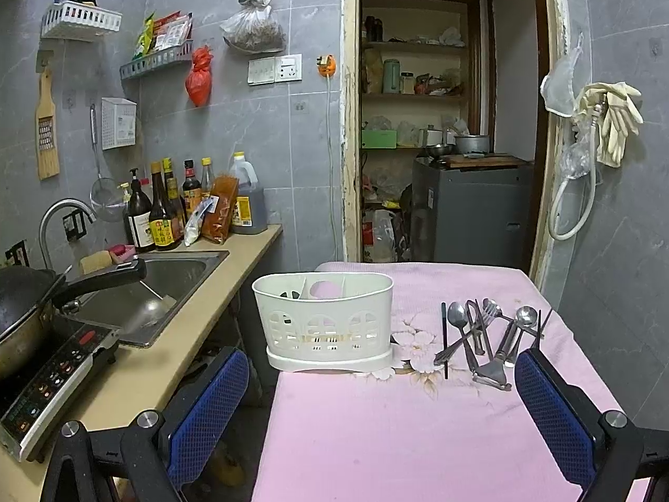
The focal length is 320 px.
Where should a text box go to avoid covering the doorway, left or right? Left.
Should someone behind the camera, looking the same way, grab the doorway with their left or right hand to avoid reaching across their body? Right.
